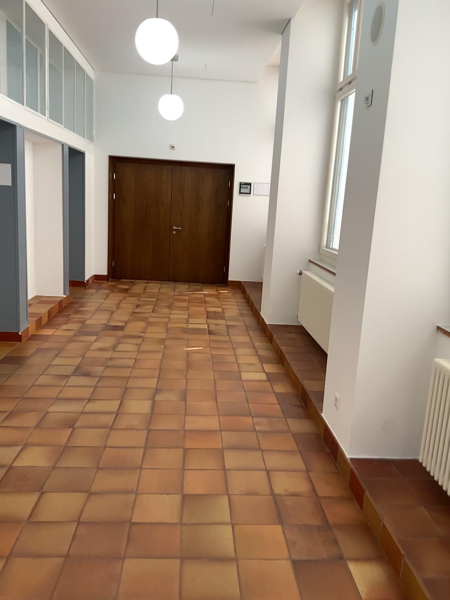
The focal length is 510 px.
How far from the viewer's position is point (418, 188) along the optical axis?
110 inches

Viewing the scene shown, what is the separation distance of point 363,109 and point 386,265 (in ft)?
2.95

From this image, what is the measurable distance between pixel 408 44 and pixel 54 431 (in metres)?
3.12

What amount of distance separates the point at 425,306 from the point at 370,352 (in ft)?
1.35

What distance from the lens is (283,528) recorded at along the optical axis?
99.6 inches

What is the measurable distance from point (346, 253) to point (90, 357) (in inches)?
107

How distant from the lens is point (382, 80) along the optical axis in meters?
2.68

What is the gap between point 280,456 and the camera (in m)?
3.23

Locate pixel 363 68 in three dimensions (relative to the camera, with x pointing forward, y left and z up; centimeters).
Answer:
(286, -78, 131)

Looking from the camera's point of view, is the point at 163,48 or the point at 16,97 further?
the point at 16,97

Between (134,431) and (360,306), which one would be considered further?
(134,431)

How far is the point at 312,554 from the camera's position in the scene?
236cm

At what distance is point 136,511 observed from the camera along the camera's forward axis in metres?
2.59

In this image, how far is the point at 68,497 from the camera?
2676 millimetres

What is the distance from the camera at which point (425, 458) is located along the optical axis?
2.82m

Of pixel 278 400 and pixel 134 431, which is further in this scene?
pixel 278 400

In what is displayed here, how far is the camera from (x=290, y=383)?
14.6 ft

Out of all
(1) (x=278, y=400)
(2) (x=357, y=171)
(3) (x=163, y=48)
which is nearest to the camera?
(2) (x=357, y=171)

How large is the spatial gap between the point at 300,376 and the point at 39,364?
7.64 ft

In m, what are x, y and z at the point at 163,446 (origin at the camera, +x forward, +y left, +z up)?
(3.26, 0.39, -0.93)

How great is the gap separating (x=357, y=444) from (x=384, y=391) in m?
0.38

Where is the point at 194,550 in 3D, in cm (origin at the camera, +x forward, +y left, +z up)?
(234, 14, -114)

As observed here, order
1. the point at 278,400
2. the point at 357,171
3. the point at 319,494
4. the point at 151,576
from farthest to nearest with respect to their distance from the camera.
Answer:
the point at 278,400 → the point at 357,171 → the point at 319,494 → the point at 151,576
